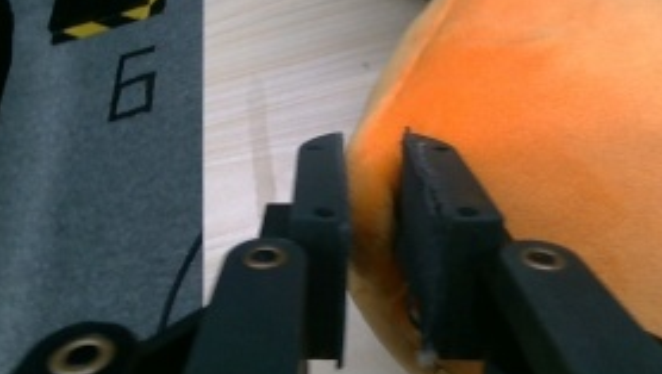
Operator: is the camera less than 3 cm away from pixel (472, 208)
Robot: No.
Operator: Farther one, pixel (63, 177) or pixel (170, 265)?
Robot: Pixel (63, 177).
Operator: From the camera's point of view, is pixel (444, 222) more than 4 cm away?
Robot: Yes.
Operator: Depth of pixel (251, 58) from the viewer?
Robot: Around 28.6 cm.
